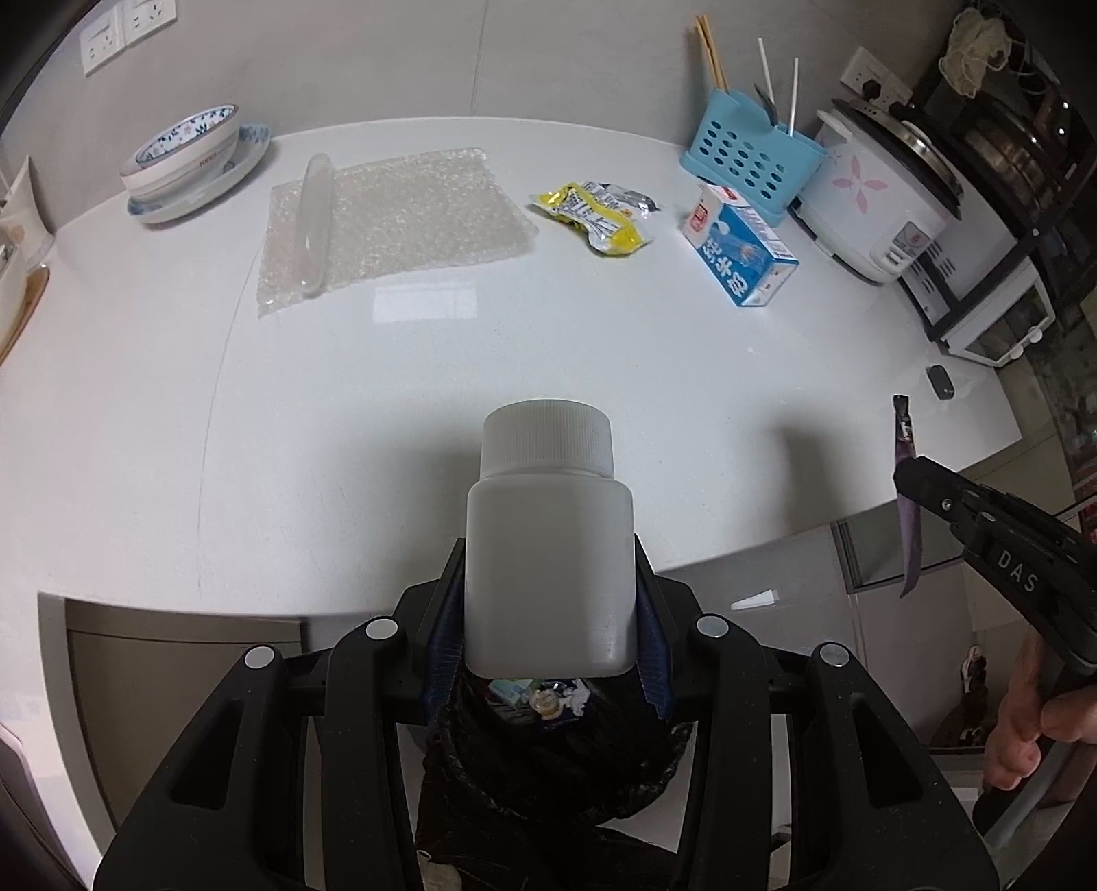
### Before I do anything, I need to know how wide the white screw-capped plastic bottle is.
Probably around 3.9 centimetres.

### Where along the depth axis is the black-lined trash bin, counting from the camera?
Depth: 48.5 centimetres.

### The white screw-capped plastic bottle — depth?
Maybe 9.2 centimetres.

